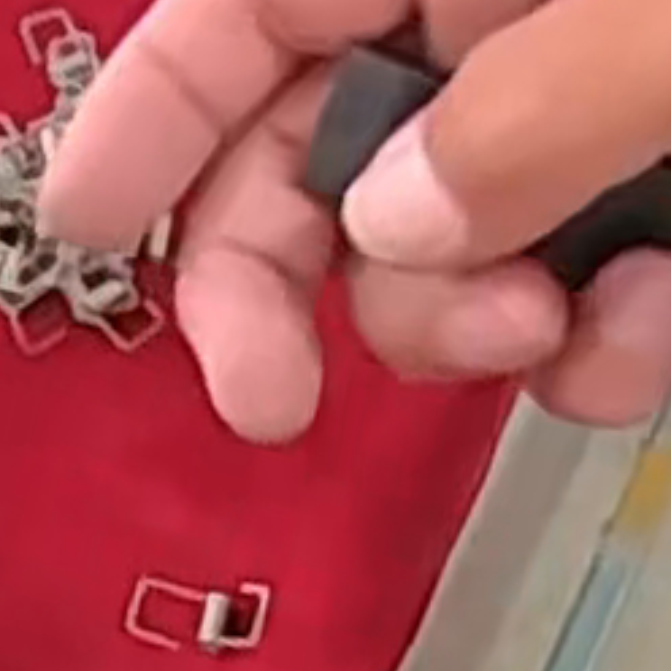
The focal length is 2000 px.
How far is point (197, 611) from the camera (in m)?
0.330
